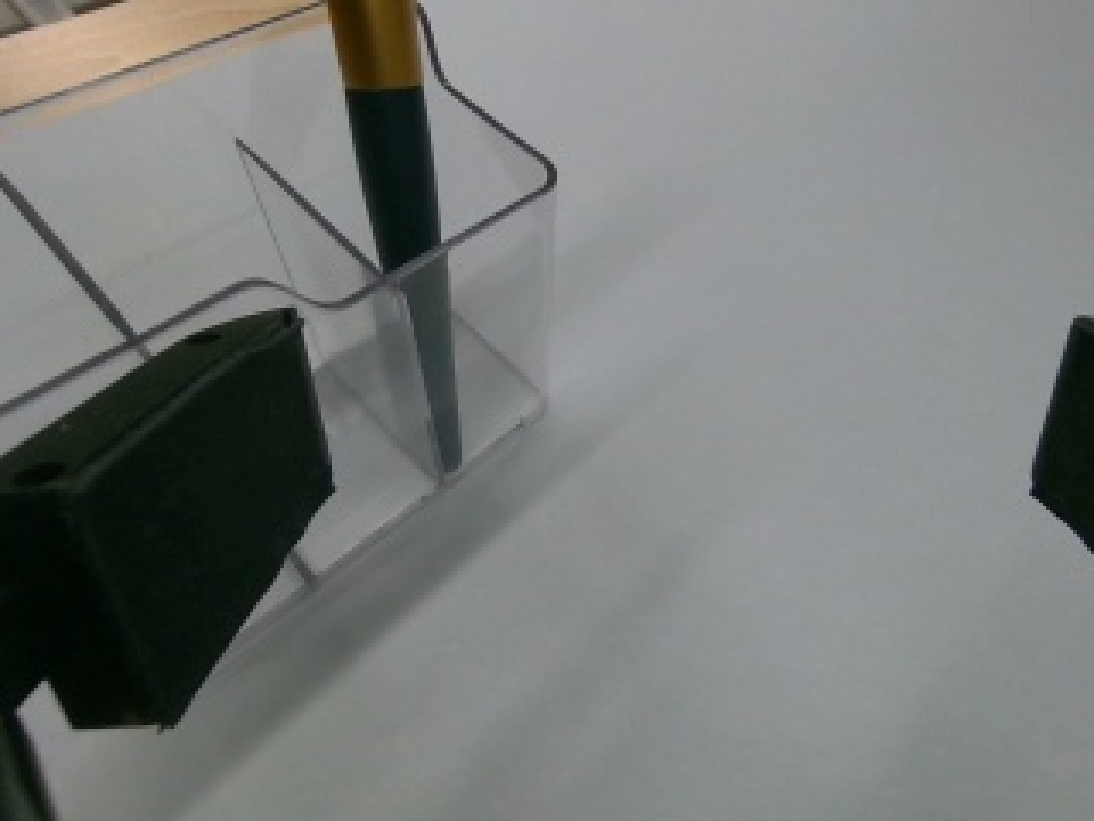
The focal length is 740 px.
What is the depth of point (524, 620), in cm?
19.0
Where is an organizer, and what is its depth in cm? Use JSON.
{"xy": [138, 213], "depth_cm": 25.2}
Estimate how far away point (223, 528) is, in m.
0.07
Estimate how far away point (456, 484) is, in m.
0.21
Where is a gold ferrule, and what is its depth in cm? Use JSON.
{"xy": [374, 56], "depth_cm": 15.0}
